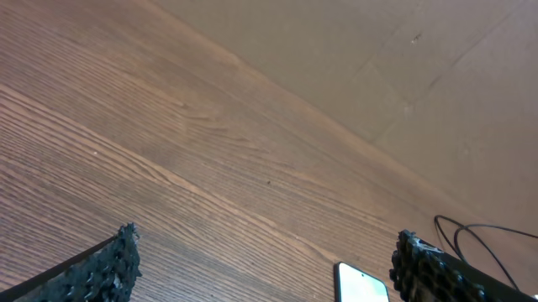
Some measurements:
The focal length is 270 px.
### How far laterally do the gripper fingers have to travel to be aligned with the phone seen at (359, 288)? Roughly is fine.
right by 4 in

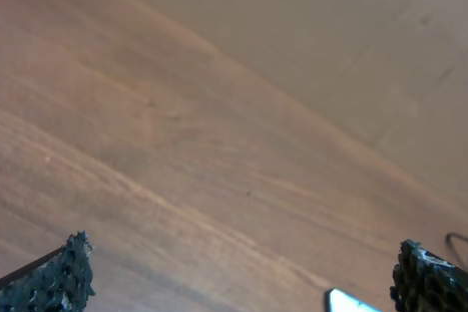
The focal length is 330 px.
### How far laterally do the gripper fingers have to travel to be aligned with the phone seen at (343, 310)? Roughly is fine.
right by 4 in

